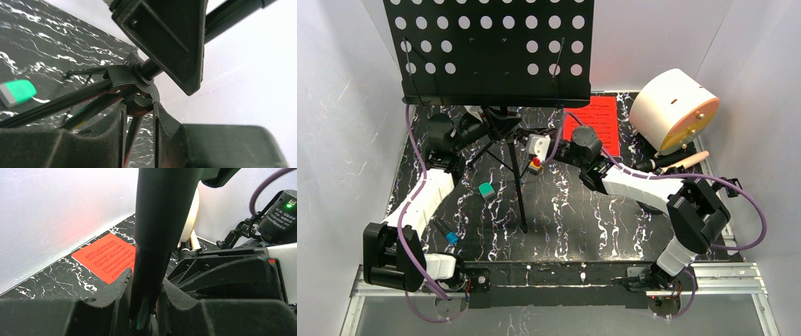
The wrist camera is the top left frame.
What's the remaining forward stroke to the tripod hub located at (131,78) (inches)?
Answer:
0.4 inches
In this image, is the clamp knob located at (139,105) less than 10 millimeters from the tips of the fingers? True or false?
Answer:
false
